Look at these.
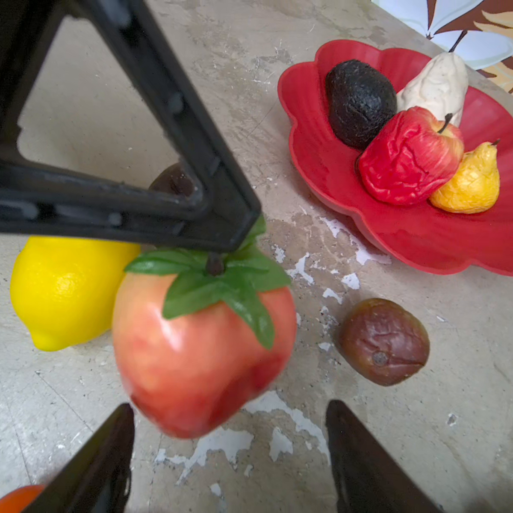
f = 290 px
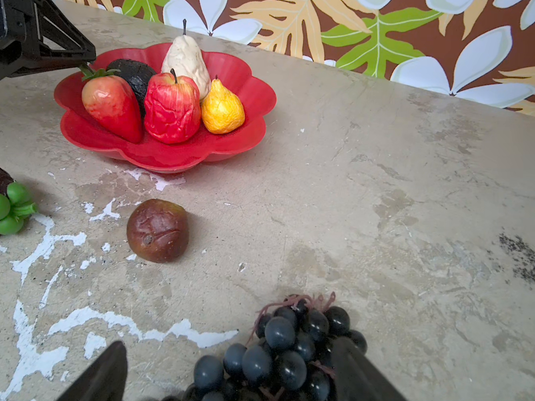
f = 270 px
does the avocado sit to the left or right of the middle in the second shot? left
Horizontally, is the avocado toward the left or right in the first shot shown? right
